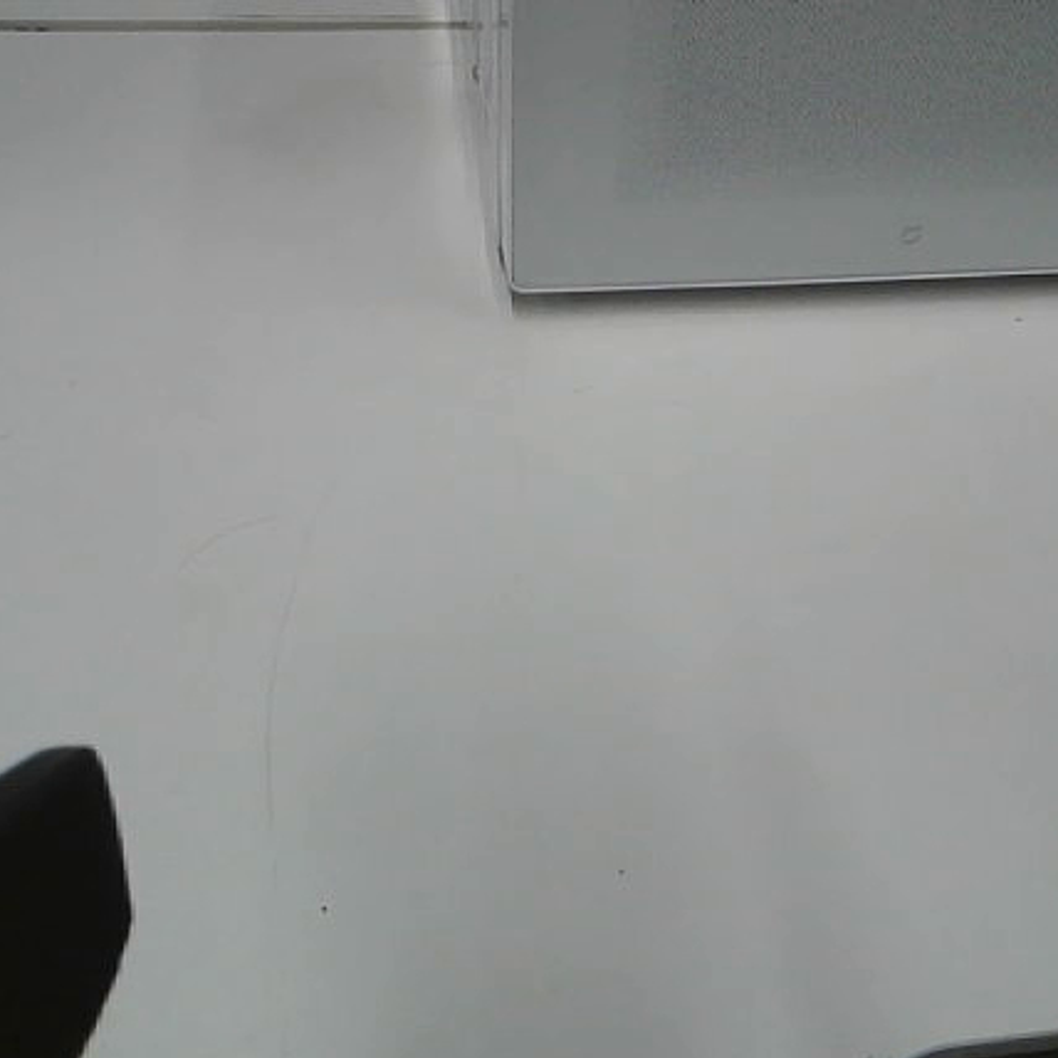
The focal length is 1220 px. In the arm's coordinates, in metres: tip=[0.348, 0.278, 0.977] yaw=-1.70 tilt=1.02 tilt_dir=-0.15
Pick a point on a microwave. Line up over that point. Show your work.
Microwave: pixel (676, 142)
Where the gripper would land: below the image
Gap right in the image ≈ 0.037 m
Gap up in the image ≈ 0.363 m
Image right, in the arm's axes = (cos(yaw), sin(yaw)) = (cos(-1.70), sin(-1.70)) = (-0.129, -0.992)
Image up, in the arm's axes = (-sin(yaw), cos(yaw)) = (0.992, -0.129)
Move = gap right × image right + gap up × image up = 0.037 × (-0.129, -0.992) + 0.363 × (0.992, -0.129) = (0.355, -0.084) m
Target = tip + move = (0.348, 0.278) + (0.355, -0.084) = (0.703, 0.194) m
Length of the move = √(0.355² + (-0.084)²) = 0.365 m
Already lined up (within 0.02 m)? 0.365 ≥ 0.02, so no
